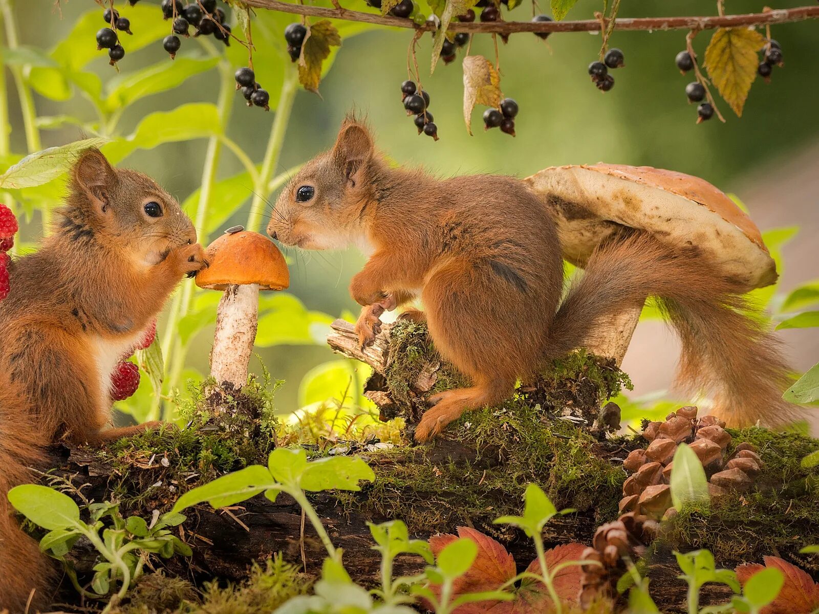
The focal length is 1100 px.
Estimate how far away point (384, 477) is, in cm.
48.8
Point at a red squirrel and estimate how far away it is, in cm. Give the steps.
Pixel: (514, 282)
Edge pixels: (278, 199), (785, 376)
Span in pixels = √((785 - 278)² + (376 - 199)²) = 537 px
Actual span ≈ 26.5 cm
Depth = focal length · actual span / span in pixels = 1100 · 26.5 / 537 = 54.3 cm
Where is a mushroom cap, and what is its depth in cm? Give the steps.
Pixel: (653, 213)
Edge pixels: (525, 180), (767, 248)
Span in pixels = √((767 - 525)² + (248 - 180)²) = 251 px
Actual span ≈ 12.0 cm
Depth = focal length · actual span / span in pixels = 1100 · 12.0 / 251 = 52.6 cm
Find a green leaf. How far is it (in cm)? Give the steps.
Pixel: (168, 129)
Edge pixels: (103, 151), (217, 112)
Span in pixels = √((217 - 103)² + (151 - 112)²) = 120 px
Actual span ≈ 7.2 cm
Depth = focal length · actual span / span in pixels = 1100 · 7.2 / 120 = 66.0 cm
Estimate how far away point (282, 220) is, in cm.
59.3
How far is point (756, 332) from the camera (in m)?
0.544
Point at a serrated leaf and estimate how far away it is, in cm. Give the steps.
Pixel: (45, 164)
Edge pixels: (0, 184), (107, 138)
Span in pixels = √((107 - 0)² + (184 - 138)²) = 116 px
Actual span ≈ 5.0 cm
Depth = focal length · actual span / span in pixels = 1100 · 5.0 / 116 = 47.4 cm
